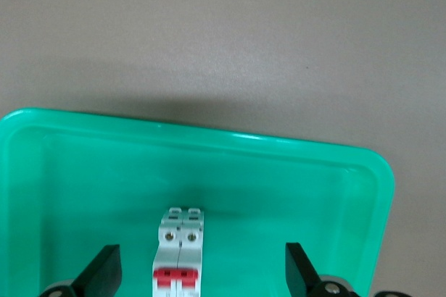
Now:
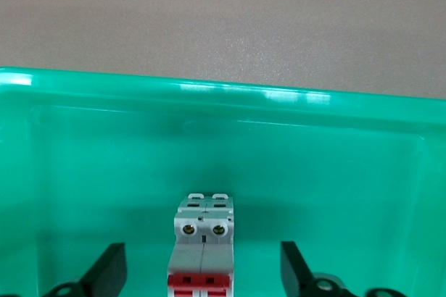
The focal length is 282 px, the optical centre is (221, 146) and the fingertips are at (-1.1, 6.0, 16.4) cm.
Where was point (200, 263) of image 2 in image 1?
[177, 261]
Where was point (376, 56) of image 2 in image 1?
[315, 109]
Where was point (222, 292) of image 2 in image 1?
[192, 282]
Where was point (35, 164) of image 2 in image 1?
[45, 180]
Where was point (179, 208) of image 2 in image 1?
[162, 220]
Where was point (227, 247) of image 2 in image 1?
[197, 250]
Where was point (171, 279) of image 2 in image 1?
[156, 273]
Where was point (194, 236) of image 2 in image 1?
[173, 241]
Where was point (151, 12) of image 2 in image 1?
[146, 67]
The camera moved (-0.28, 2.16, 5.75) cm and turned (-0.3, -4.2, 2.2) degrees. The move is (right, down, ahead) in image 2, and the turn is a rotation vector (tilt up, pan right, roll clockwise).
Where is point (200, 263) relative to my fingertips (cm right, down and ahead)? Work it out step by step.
Match in image 1: (177, 261)
Lens distortion: small
With the camera's turn undone = (177, 261) rotated by (0.3, 4.2, -2.2) degrees = (202, 260)
Shift in y = 260 - 263 = -3 px, too small to triangulate
Depth by eye ~ 15.0 cm
Right of the camera = (x - centre x) * depth / focal length = (200 - 221) * 15.0 / 282 = -1.1 cm
Down from the camera = (y - centre y) * depth / focal length = (263 - 146) * 15.0 / 282 = 6.2 cm
From the fingertips = (right, down, depth) - fingertips = (-1.1, 6.2, 15.0) - (-1.1, 6.0, 16.4) = (0.0, 0.2, -1.4) cm
If I closed now, would that point be between the fingertips? yes
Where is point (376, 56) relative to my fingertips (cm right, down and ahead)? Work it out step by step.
Match in image 1: (315, 109)
Lens distortion: small
With the camera's turn undone = (315, 109) rotated by (0.3, 4.2, -2.2) degrees = (337, 102)
Shift in y = 102 - 56 = 46 px
Pixels from centre = 102 - 146 = -44 px
Depth = (focal length * move down - pixels from centre * move ahead) / shift = (282 * 2.16 - (-44) * 5.75) / 46 = (609.12 - (-253)) / 46 = 862.12 / 46 = 18.7 cm
Right of the camera ~ 10.4 cm
Down from the camera ~ -6.1 cm
From the fingertips = (right, down, depth) - fingertips = (10.4, -6.1, 18.7) - (-1.1, 6.0, 16.4) = (11.5, -12.1, 2.3) cm
If I closed now, would that point be between the fingertips? no
